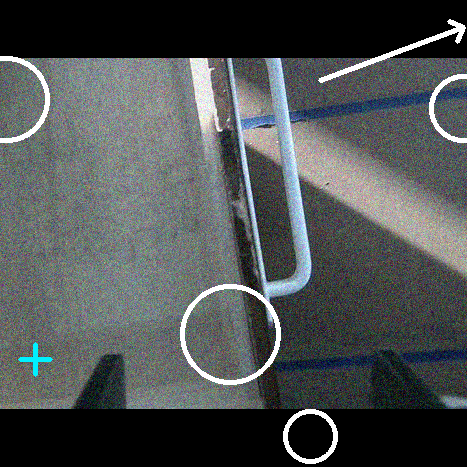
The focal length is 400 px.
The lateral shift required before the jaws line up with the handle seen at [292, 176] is 4 centimetres right.
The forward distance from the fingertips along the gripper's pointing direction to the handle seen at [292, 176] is 11 centimetres.
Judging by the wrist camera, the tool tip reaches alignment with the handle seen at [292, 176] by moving up.
